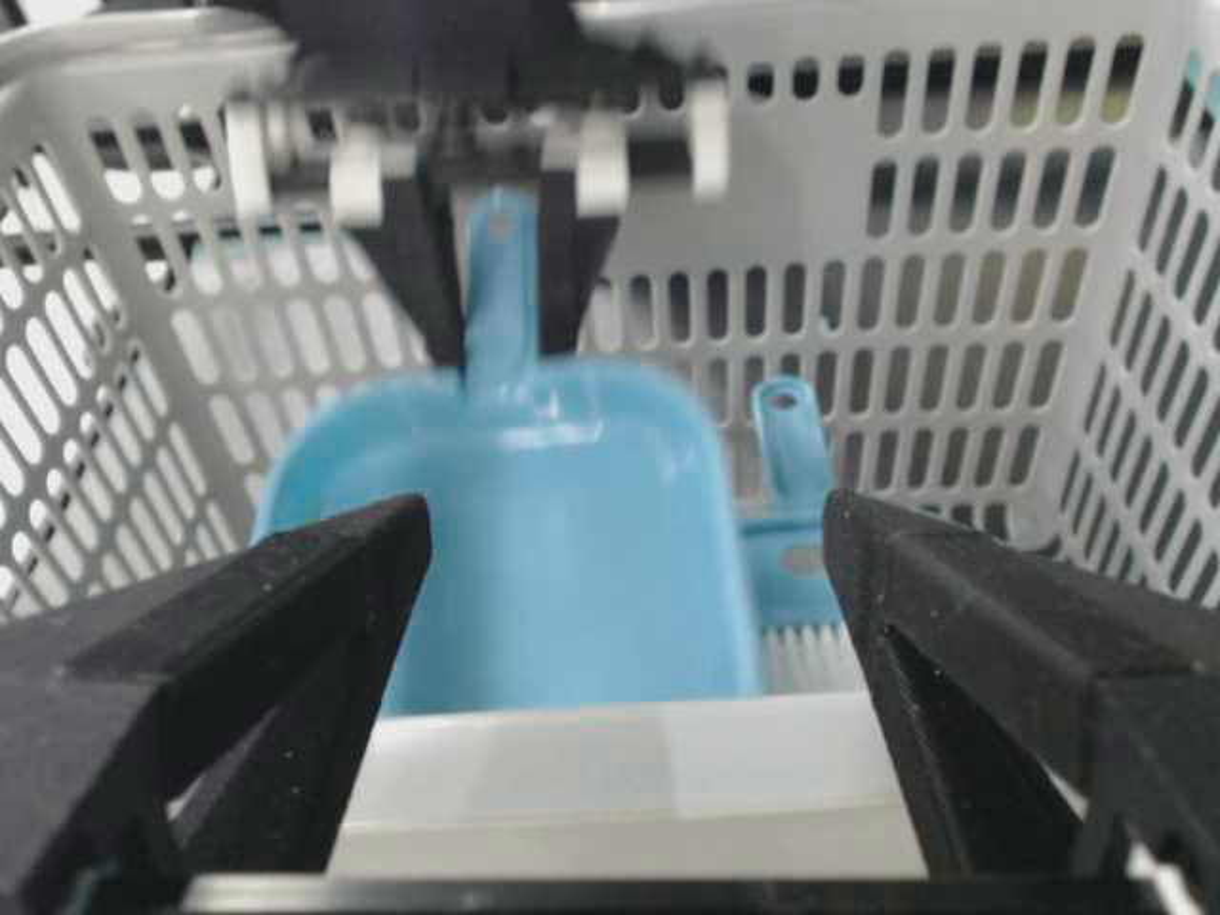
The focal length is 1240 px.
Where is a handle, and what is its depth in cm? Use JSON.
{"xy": [786, 408], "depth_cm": 44.3}
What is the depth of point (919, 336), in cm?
44.1
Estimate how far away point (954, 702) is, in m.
0.126
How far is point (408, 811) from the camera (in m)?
0.182
